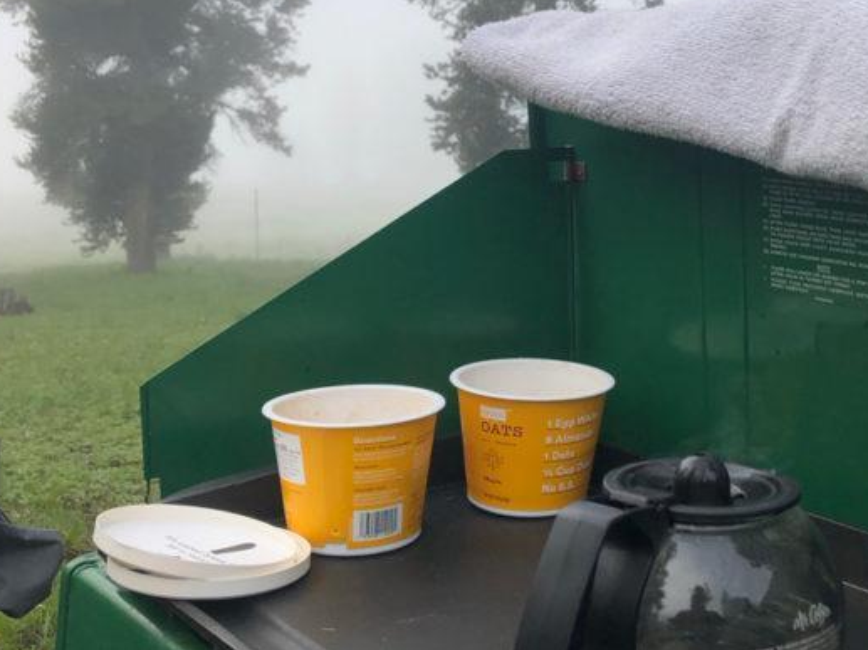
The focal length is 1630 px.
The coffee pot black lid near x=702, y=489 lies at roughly 69.4 cm from the camera.
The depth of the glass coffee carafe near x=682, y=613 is 67.3 cm.
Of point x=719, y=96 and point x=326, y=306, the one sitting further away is point x=326, y=306.
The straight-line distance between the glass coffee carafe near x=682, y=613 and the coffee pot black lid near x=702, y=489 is 5.2 cm.
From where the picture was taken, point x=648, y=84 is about 92.6 cm away.
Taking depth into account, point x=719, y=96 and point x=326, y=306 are 31.3 cm apart.
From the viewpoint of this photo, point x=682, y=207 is 102.0 cm away.
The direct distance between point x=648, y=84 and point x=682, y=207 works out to 12.0 cm.
